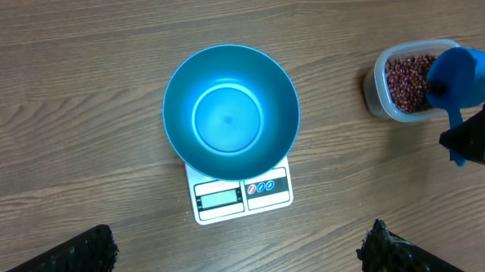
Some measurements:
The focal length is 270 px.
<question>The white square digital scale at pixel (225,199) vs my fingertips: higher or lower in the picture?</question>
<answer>higher</answer>
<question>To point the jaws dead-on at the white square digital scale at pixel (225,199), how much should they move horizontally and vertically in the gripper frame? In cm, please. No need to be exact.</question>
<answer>3 cm left, 17 cm down</answer>
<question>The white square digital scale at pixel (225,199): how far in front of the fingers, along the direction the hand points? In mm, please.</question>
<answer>248 mm</answer>
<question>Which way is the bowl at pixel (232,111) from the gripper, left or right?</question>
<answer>left</answer>
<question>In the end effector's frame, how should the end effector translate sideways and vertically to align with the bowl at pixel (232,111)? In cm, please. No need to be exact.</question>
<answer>2 cm left, 5 cm down</answer>
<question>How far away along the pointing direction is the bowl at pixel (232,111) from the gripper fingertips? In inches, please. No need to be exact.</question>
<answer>12 in</answer>
